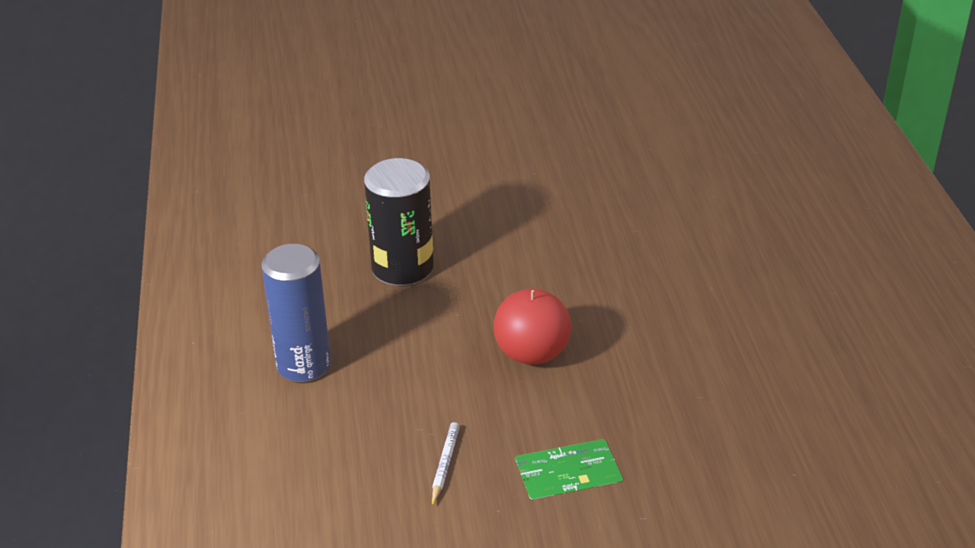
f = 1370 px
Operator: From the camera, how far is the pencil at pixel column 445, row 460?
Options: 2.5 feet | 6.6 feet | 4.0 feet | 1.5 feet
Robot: 4.0 feet
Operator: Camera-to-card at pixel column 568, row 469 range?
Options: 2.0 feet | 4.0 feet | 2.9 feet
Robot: 4.0 feet
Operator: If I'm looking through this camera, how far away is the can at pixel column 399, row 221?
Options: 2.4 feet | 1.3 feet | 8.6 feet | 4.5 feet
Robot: 4.5 feet
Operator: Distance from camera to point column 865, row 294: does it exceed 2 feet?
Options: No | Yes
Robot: Yes
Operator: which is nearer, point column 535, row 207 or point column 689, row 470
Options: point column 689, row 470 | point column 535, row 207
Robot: point column 689, row 470
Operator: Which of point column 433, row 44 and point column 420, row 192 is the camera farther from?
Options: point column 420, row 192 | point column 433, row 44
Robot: point column 433, row 44
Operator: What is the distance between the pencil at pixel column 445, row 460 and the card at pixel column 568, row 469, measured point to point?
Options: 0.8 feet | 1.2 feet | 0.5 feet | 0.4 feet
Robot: 0.4 feet
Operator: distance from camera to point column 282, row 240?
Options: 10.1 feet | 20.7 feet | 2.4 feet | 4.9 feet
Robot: 4.9 feet
